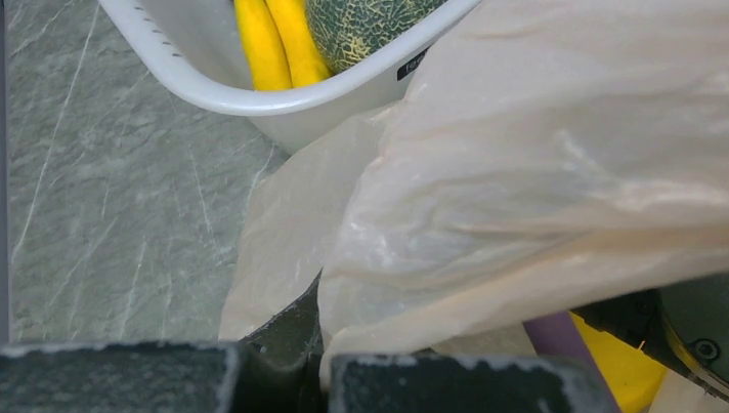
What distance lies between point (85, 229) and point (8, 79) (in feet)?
0.697

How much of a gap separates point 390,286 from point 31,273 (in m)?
0.436

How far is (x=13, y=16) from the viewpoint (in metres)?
0.493

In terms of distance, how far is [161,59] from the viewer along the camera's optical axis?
0.837ft

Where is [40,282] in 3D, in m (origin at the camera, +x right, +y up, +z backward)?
(-0.291, -0.068, -0.392)

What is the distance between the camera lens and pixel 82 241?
398 millimetres

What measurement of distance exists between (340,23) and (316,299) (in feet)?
0.820

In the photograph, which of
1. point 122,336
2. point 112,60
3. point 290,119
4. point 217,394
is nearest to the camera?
point 217,394

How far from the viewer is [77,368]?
0.033 m

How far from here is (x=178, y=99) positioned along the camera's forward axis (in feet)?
1.405

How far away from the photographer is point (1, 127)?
47.7cm

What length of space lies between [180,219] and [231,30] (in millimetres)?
194

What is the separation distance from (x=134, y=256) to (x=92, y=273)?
41mm

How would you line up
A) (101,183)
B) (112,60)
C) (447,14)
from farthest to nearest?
(112,60), (101,183), (447,14)

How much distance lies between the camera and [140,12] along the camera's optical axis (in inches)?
10.63

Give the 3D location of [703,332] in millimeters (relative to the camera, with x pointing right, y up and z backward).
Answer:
(80, -30, -102)

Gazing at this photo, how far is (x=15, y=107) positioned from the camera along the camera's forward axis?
45.5 centimetres

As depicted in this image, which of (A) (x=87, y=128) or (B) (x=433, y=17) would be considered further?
(A) (x=87, y=128)

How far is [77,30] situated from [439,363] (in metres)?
0.575

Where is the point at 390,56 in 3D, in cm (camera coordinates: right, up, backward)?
(1.4, 8.2, -24.6)

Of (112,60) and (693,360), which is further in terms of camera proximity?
(112,60)

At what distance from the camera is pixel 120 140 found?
424 mm

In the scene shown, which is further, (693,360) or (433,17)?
(433,17)
